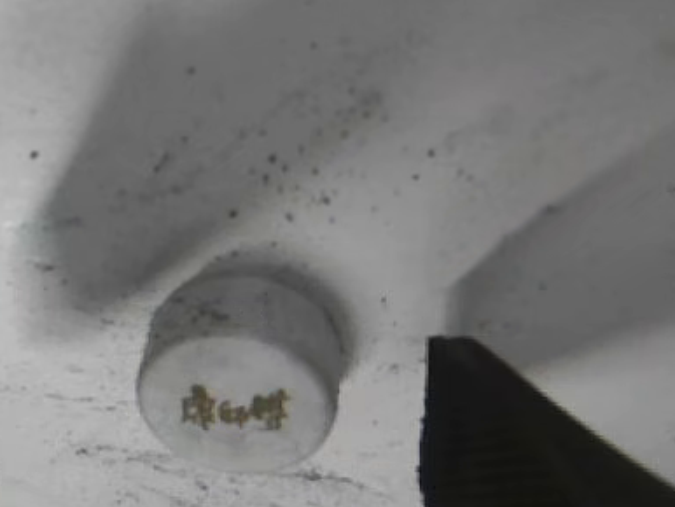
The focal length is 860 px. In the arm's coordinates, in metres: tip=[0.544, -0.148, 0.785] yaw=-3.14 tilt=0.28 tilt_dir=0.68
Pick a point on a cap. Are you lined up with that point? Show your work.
Cap: at (242, 369)
Going straight down, the gripper lands at: (207, 408)
Error right in the picture ≈ 0.005 m
Error up in the picture ≈ 0.008 m
Picture right, in the arm's axes = (cos(yaw), sin(yaw)) = (cos(-3.14), sin(-3.14)) = (-1.000, -0.002)
Picture up, in the arm's axes = (-sin(yaw), cos(yaw)) = (0.002, -1.000)
Move = error right * picture right + error up * picture up = 0.005 * (-1.000, -0.002) + 0.008 * (0.002, -1.000) = (-0.005, -0.008) m
Goal = tip + move = (0.544, -0.148) + (-0.005, -0.008) = (0.539, -0.156) m
Length of the move = sqrt((-0.005)^2 + (-0.008)^2) = 0.009 m
Lined up (within 0.02 m)? 0.009 < 0.02, so yes
